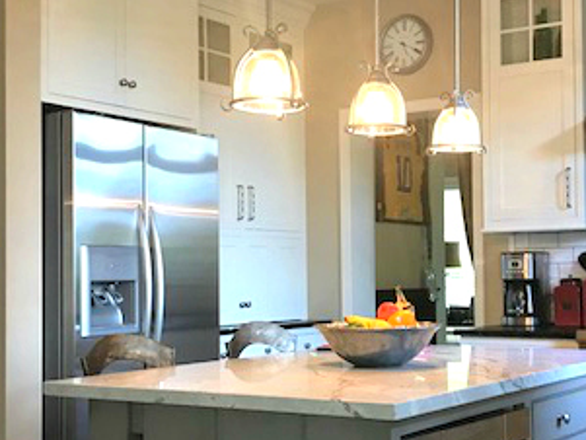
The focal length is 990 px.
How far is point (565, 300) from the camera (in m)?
4.848
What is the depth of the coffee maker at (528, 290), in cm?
502.7
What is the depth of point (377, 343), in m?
2.564
